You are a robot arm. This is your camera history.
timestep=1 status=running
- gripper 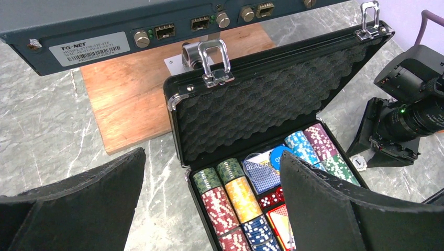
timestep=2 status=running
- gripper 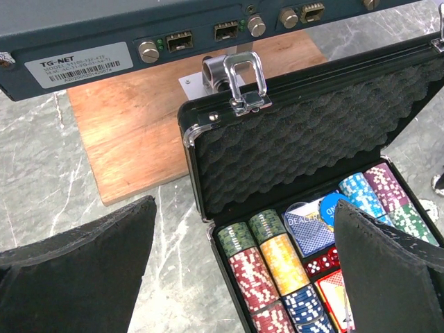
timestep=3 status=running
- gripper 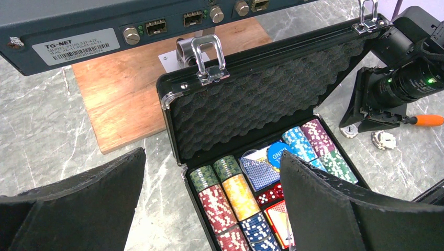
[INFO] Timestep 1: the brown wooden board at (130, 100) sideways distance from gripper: Left by 7.1 in.
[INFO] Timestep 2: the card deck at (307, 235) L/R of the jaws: Right.
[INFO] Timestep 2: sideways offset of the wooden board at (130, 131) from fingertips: Left by 7.5 in.
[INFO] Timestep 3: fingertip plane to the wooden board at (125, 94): 9.9 in.
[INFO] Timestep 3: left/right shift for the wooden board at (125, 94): Left by 7.4 in.
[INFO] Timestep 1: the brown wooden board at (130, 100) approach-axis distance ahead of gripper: 9.8 in.
